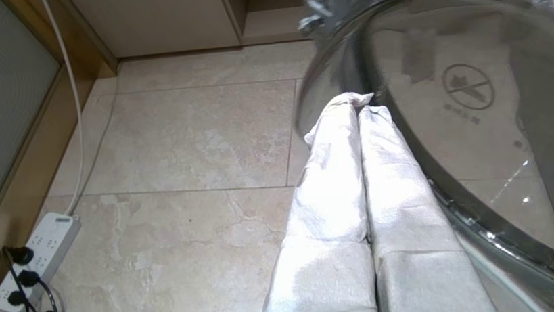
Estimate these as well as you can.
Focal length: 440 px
Does the spot at (199,51) lie farther from the camera than the power strip at (36,259)?
Yep.
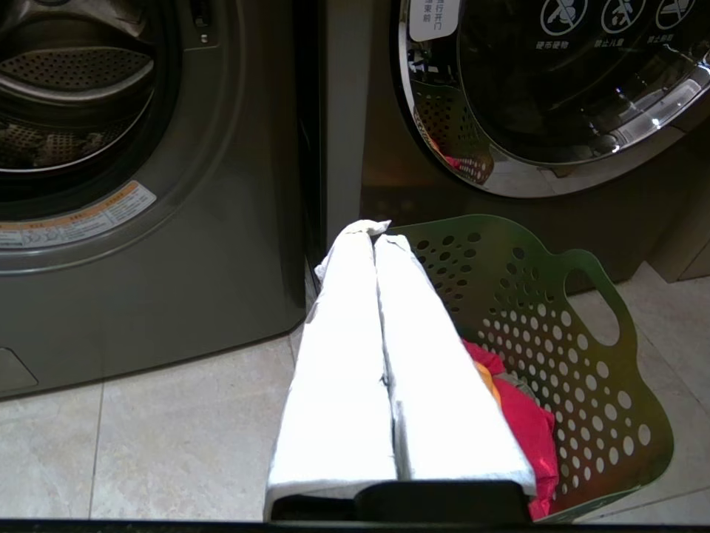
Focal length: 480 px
Does the basket at (542,326) lie farther from the camera than the spot at (564,46)?
Yep.
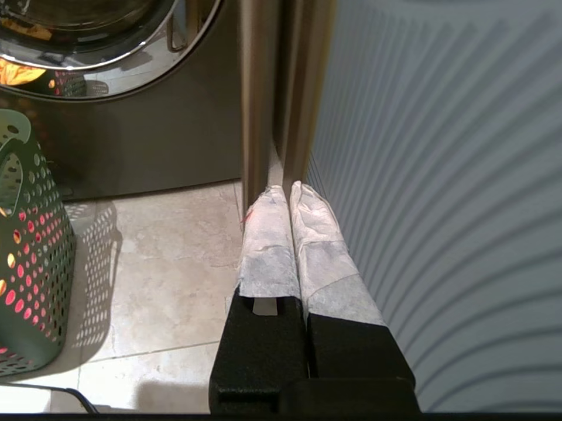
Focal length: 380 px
Does the green perforated plastic basket at (27,234) lie farther from the camera than the spot at (176,287)?
Nope.
